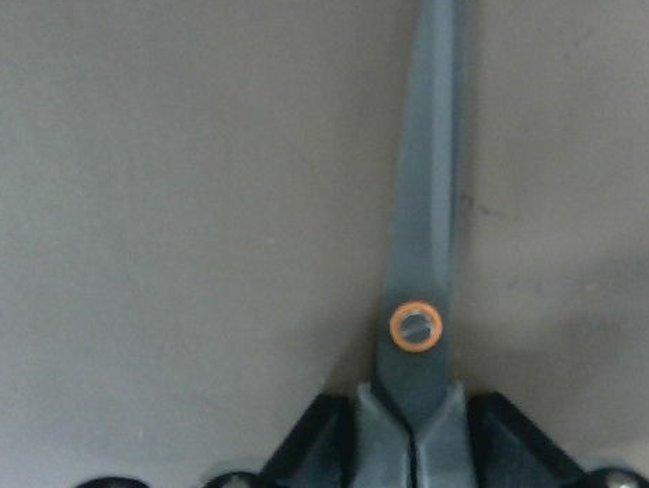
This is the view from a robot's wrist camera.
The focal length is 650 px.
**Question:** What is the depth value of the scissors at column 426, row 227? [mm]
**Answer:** That's 136 mm.

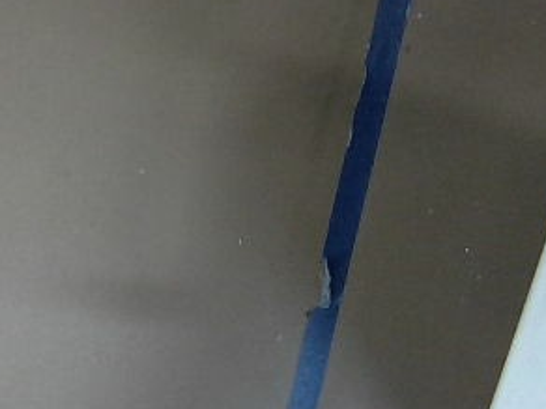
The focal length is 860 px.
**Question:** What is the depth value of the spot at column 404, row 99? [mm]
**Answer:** That's 262 mm.

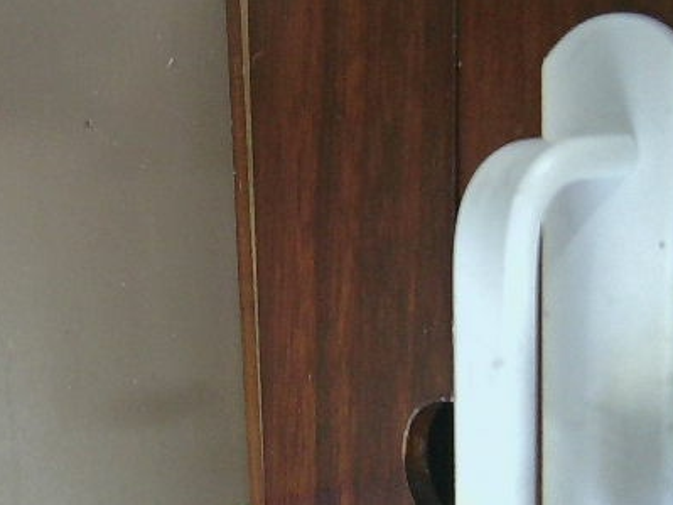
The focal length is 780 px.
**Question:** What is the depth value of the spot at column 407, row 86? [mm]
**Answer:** That's 200 mm.

